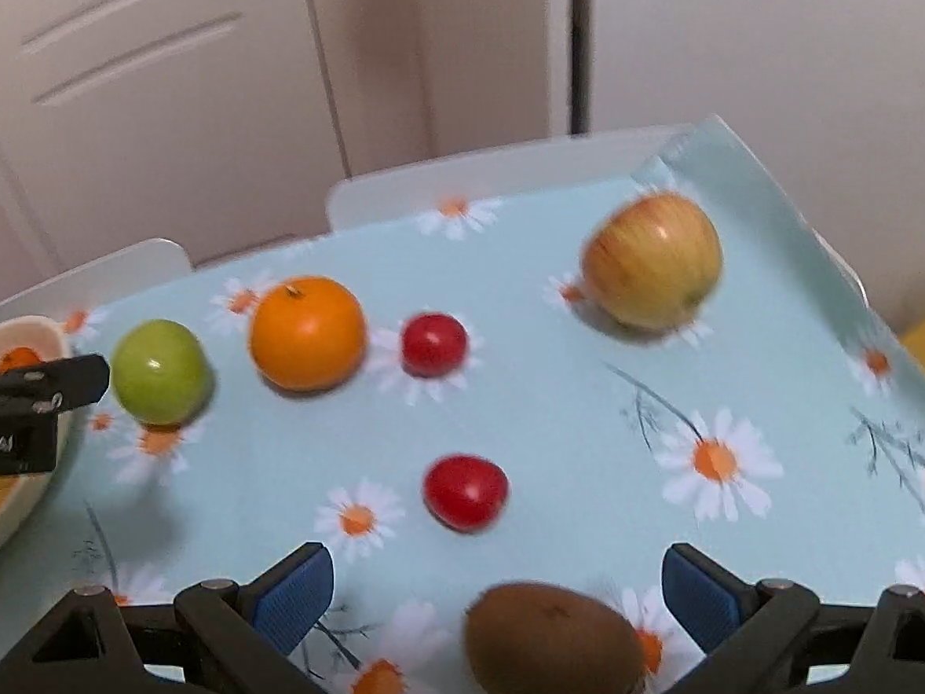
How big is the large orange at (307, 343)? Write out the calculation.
True size ≈ 5.6 cm
Edges: (307, 277), (307, 391)
Apparent size = 391 - 277 = 114 px
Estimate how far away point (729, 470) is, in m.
0.249
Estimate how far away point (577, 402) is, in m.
0.278
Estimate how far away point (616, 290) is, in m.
0.270
